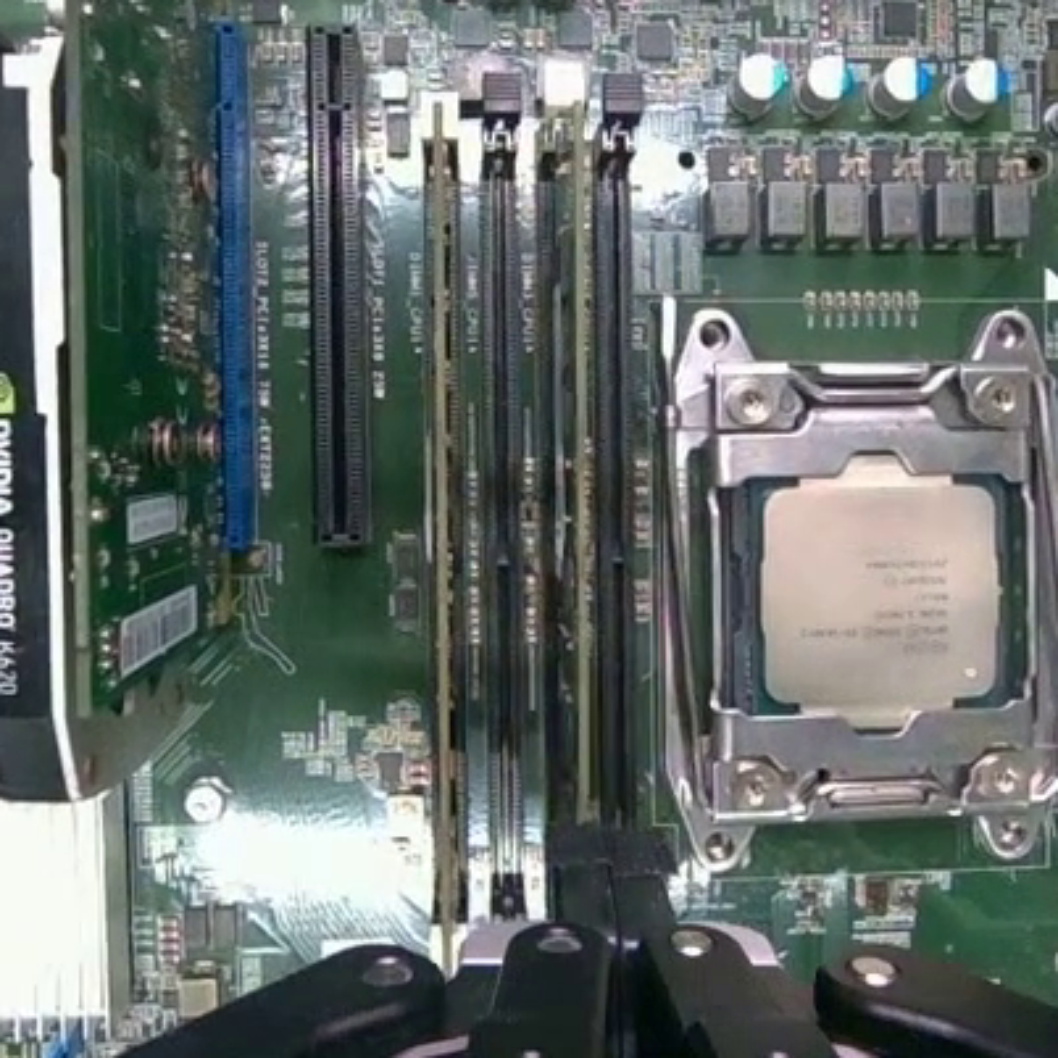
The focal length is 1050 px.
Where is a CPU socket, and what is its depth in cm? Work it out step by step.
Pixel: (872, 654)
Edge pixels: (861, 365), (877, 817)
Size in pixels = √((877 - 861)² + (817 - 365)²) = 452 px
Actual size ≈ 8.3 cm
Distance from the camera = focal length × actual size / size in pixels = 1050 × 8.3 / 452 = 19.3 cm
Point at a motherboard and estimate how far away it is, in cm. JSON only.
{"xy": [403, 351], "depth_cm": 18.8}
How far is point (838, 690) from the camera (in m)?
0.187
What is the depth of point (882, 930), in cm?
19.5
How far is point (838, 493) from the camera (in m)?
0.186
